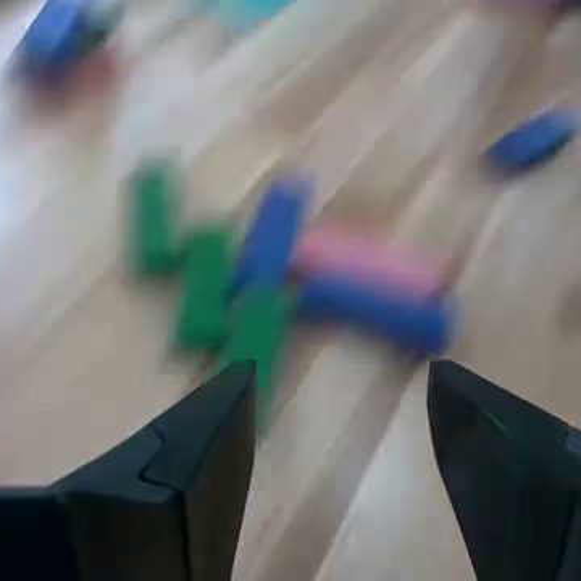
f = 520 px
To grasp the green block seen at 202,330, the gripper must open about 21 mm.
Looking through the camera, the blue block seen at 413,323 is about 251 mm away.
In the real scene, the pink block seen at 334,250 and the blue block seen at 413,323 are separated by 56 mm, point to point.
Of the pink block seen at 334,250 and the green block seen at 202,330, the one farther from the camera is the pink block.
